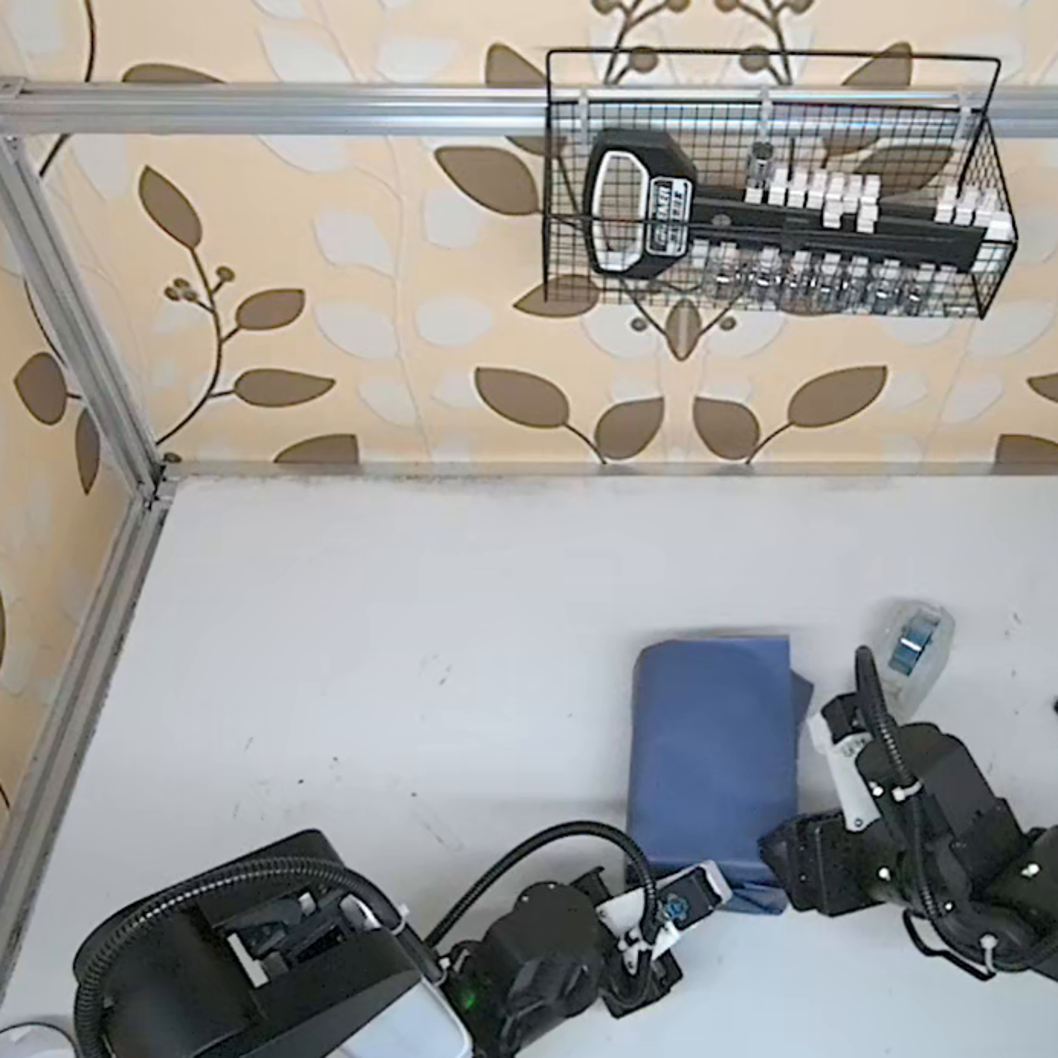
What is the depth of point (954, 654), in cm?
107.8
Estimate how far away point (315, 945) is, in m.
0.546
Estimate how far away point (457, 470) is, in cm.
125.1
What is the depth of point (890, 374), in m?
1.167
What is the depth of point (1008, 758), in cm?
100.8
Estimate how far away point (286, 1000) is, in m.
0.485
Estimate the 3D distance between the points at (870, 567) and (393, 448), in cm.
53.3
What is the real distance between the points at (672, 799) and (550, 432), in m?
0.485
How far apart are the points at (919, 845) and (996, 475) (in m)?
0.703
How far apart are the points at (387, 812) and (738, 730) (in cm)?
31.3
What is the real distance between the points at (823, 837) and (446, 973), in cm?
26.7
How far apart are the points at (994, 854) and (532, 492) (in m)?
0.683
